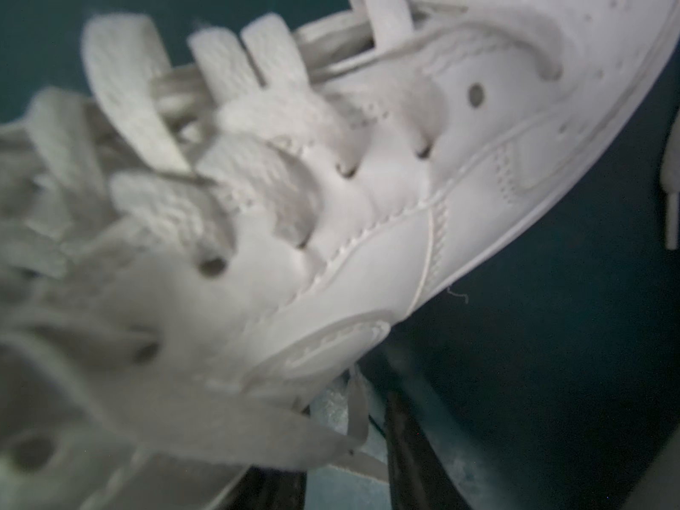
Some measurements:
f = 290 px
> what depth is the shoe located at (477, 198) at
Give it in cm. No need to be exact. Answer in a sentence.
It's roughly 7 cm from the lens.
> If I'm looking through this camera, how far away is the spot at pixel (634, 314)? Give it in cm. No need to be exact. Tell me briefly.
Maybe 10 cm.
> Which one is closer up, the spot at pixel (504, 459) or the spot at pixel (89, 180)? Answer in a sentence.
The spot at pixel (89, 180) is closer.
> What's the distance to the spot at pixel (679, 280) from the camera position? Give it in cm. No need to be exact. Answer in a sentence.
The spot at pixel (679, 280) sits about 10 cm away.
